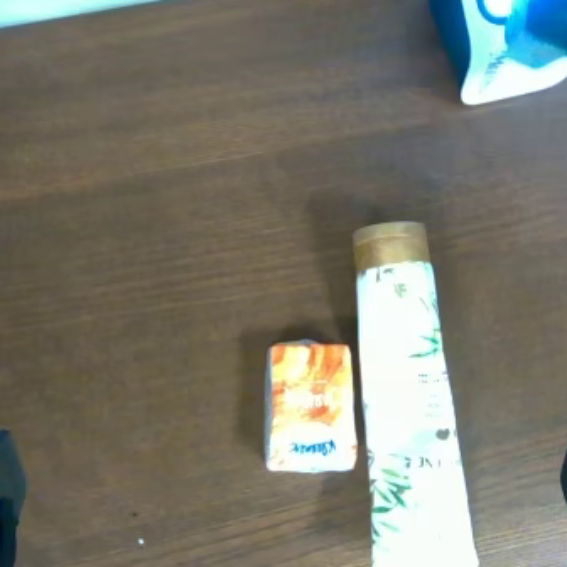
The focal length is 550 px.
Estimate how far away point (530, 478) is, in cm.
35.2
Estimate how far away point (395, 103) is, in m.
0.421
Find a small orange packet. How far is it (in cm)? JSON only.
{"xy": [313, 442], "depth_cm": 33.3}
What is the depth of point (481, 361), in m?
0.371
